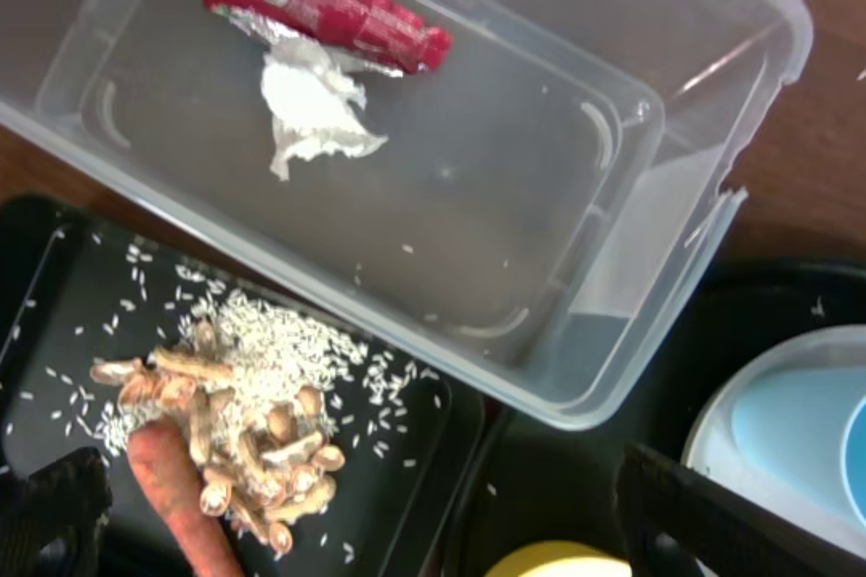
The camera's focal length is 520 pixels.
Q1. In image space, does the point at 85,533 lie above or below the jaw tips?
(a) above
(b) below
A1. (b)

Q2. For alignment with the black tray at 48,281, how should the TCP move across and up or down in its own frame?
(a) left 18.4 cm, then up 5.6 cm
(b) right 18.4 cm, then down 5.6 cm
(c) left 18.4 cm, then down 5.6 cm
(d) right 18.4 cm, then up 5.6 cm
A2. (c)

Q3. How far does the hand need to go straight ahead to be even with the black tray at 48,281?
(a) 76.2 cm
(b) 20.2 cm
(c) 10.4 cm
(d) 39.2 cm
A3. (b)

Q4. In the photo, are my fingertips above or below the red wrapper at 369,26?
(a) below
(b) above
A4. (a)

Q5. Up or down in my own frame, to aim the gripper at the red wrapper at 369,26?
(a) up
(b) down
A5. (a)

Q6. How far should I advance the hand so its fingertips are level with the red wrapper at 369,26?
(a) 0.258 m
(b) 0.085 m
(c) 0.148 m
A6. (a)

